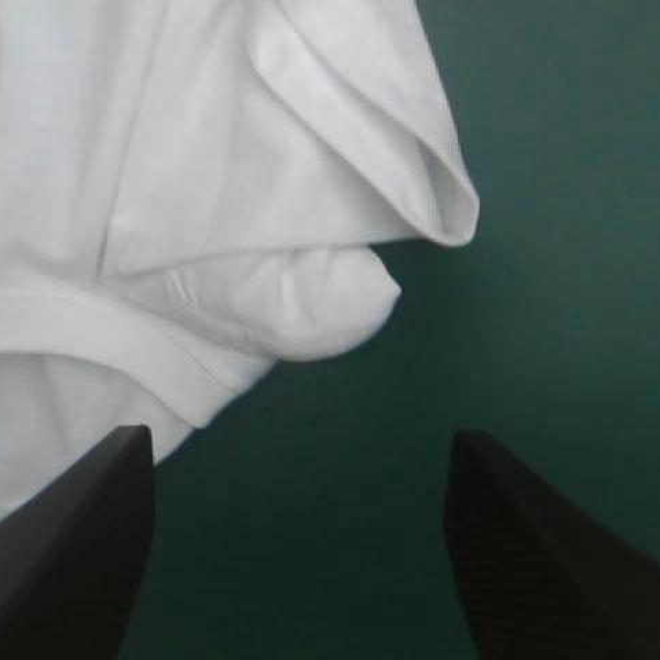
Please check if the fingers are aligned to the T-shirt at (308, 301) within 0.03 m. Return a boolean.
True
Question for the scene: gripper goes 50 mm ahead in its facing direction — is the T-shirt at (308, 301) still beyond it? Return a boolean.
True
